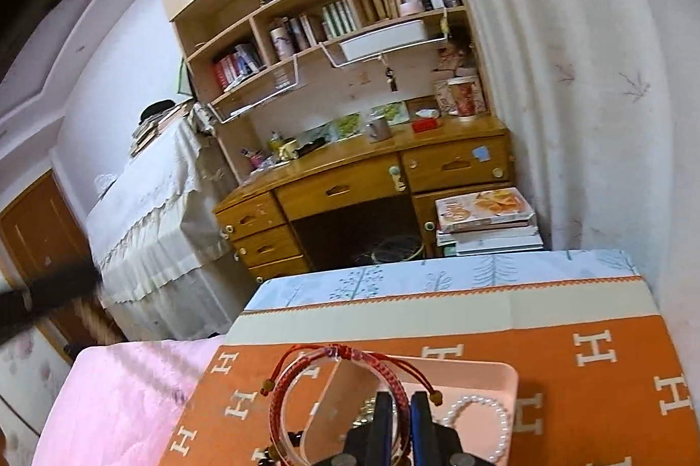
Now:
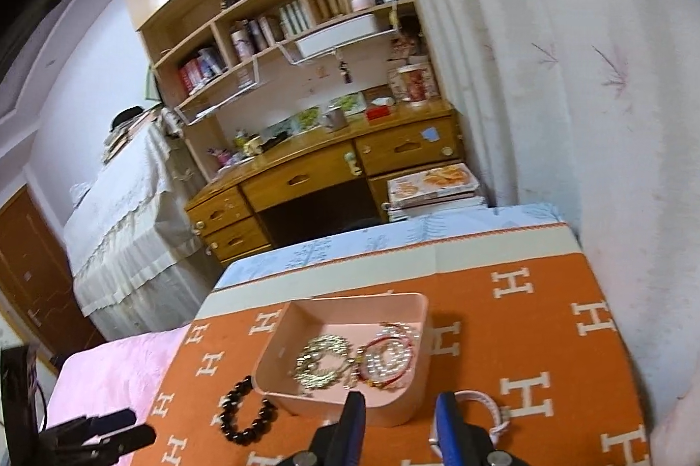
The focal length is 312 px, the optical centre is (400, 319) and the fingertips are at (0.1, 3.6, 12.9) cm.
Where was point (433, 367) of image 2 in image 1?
[514, 447]
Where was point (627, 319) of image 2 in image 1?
out of view
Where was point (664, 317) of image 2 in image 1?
out of view
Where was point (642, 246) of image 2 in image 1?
out of view
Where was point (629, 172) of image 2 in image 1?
out of view
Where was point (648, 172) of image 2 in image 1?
out of view
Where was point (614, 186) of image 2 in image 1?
out of view
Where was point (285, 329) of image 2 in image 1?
[337, 387]
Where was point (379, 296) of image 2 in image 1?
[452, 357]
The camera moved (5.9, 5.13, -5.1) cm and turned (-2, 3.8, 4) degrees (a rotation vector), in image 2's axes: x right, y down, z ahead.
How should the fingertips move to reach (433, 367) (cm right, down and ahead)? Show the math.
Same point in image 1: (514, 447)
Lens distortion: too large to triangulate
Depth ≈ 31.1 cm
Right of the camera = (x - centre x) · depth / focal length = (433 - 400) · 31.1 / 312 = 3.3 cm
Down from the camera = (y - centre y) · depth / focal length = (367 - 319) · 31.1 / 312 = 4.8 cm
Offset = (right, down, depth) - fingertips = (3.3, 4.8, 31.1) - (0.1, 3.6, 12.9) = (3.2, 1.2, 18.2) cm
Between the fingers? no
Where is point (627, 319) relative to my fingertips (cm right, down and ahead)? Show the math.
Same point in image 1: out of view, so can't triangulate
Depth ≈ 25.9 cm
Right of the camera ≈ 23.4 cm
Down from the camera ≈ 0.0 cm
Offset = (right, down, depth) - fingertips = (23.4, 0.0, 25.9) - (0.1, 3.6, 12.9) = (23.3, -3.6, 13.0) cm
Between the fingers? no
